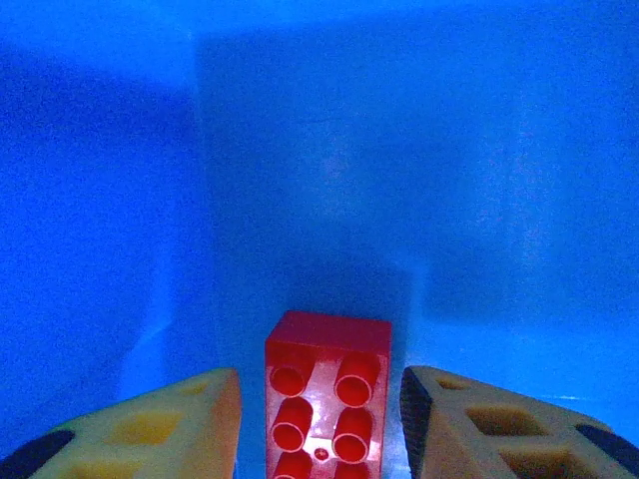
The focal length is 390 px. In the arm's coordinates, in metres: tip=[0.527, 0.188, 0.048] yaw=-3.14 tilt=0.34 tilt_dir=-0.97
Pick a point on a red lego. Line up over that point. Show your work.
Red lego: at (328, 400)
Going straight down, the gripper lands at: (322, 384)
Offset right in the image ~ 0.001 m
Offset up in the image ~ -0.004 m
Image right, in the arm's axes = (cos(yaw), sin(yaw)) = (cos(-3.14), sin(-3.14)) = (-1.000, -0.002)
Image up, in the arm's axes = (-sin(yaw), cos(yaw)) = (0.002, -1.000)
Move = offset right * image right + offset up * image up = 0.001 * (-1.000, -0.002) + (-0.004) * (0.002, -1.000) = (-0.001, 0.004) m
Target = tip + move = (0.527, 0.188) + (-0.001, 0.004) = (0.526, 0.192) m
Distance to move = sqrt((-0.001)**2 + 0.004**2) = 0.004 m
Lined up already (within 0.02 m)? 0.004 < 0.02, so yes
